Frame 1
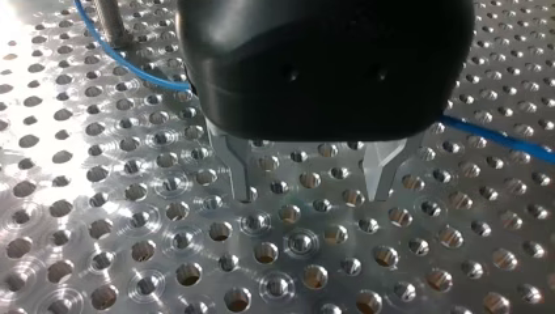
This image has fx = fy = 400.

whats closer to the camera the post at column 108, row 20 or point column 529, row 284 Point column 529, row 284
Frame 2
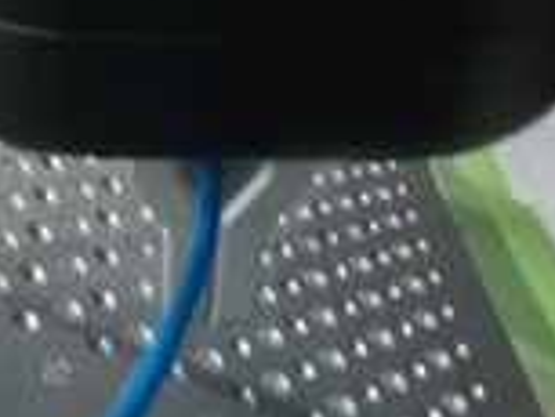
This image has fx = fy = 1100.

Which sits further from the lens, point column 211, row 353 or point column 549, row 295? Point column 549, row 295
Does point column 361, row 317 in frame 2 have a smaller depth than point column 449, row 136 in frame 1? No
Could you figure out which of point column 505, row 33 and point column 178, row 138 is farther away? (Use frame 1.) Point column 505, row 33
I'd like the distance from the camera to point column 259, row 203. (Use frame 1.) 6.4 inches
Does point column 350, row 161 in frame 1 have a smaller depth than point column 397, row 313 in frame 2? Yes
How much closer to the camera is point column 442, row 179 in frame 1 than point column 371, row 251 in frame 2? 8.1 inches
